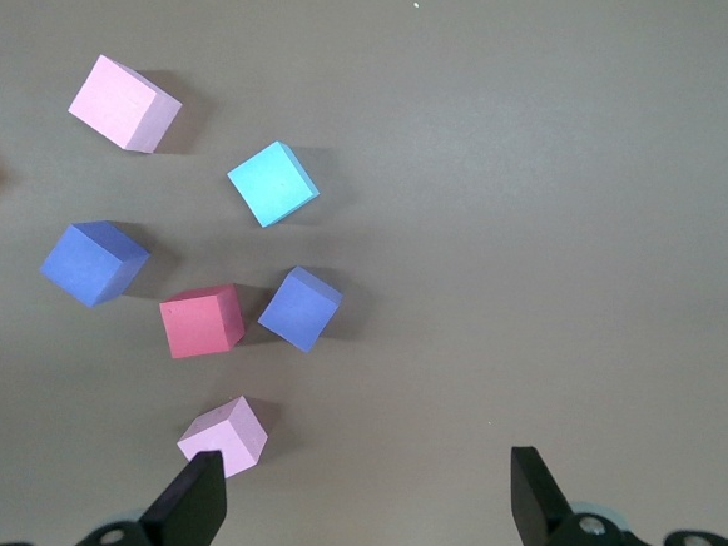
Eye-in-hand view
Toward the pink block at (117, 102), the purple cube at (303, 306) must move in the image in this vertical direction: up.
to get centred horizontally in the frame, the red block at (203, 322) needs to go right.
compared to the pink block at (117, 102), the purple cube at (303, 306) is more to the right in this shot.
